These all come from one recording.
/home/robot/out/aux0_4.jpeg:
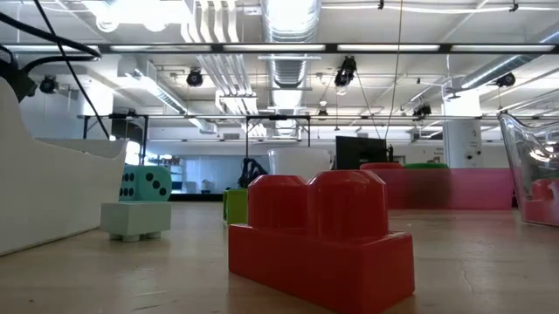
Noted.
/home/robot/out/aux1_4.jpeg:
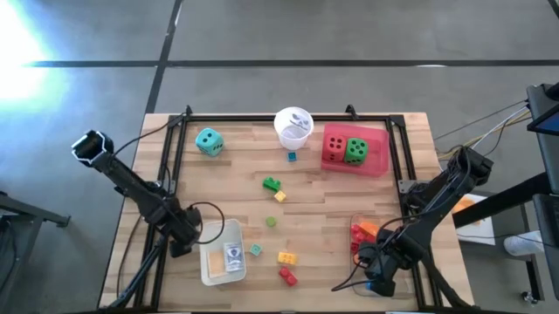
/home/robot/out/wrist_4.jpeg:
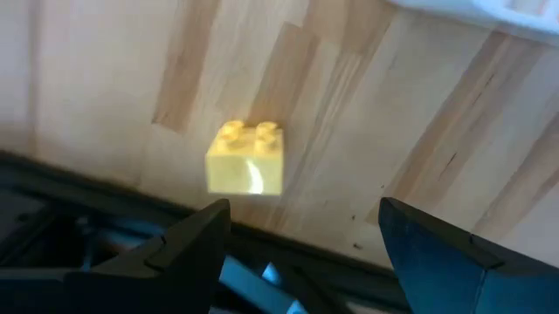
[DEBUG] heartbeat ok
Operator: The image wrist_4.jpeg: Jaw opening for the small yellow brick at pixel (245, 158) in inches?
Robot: It's about 1.3 inches across.
